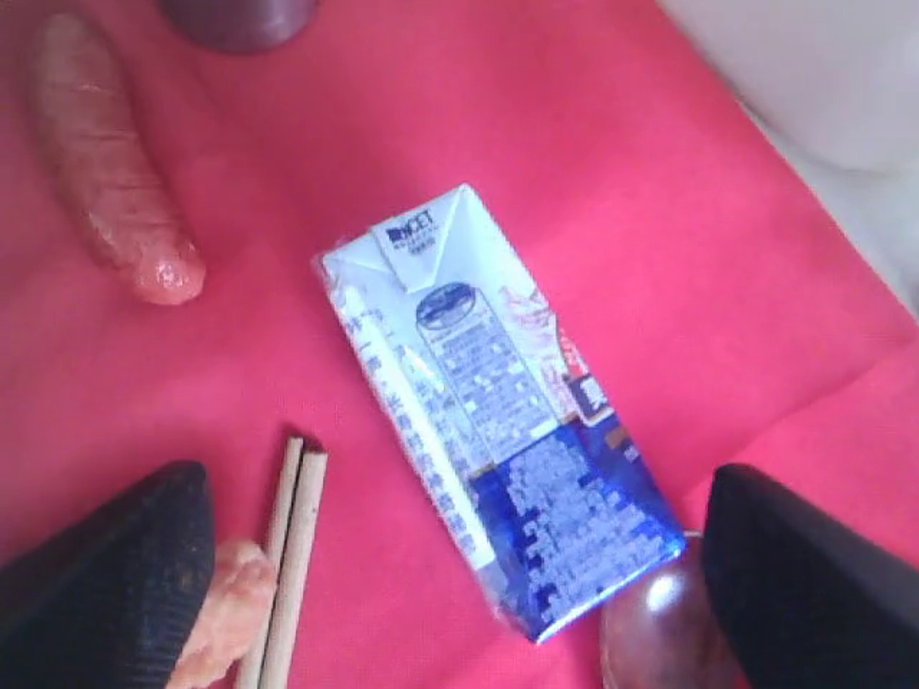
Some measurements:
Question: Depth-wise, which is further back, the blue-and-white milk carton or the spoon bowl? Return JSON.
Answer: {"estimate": "spoon bowl"}

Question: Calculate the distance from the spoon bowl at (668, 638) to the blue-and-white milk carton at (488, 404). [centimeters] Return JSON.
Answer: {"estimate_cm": 8.7}

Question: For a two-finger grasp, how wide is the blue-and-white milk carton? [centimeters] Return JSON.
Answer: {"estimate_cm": 5.2}

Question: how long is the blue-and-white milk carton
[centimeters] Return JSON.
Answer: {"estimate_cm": 10.3}

